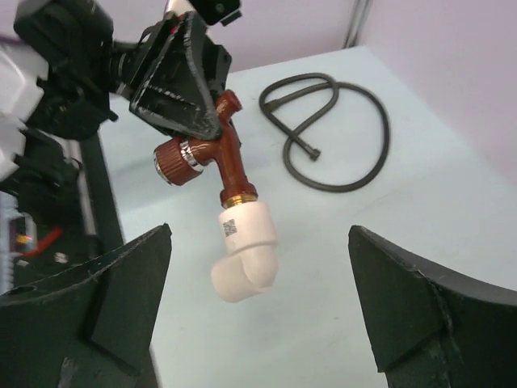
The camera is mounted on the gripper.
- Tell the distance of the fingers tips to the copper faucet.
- About 5.0 inches straight-line.
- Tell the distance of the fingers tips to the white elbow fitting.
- About 2.5 inches straight-line.
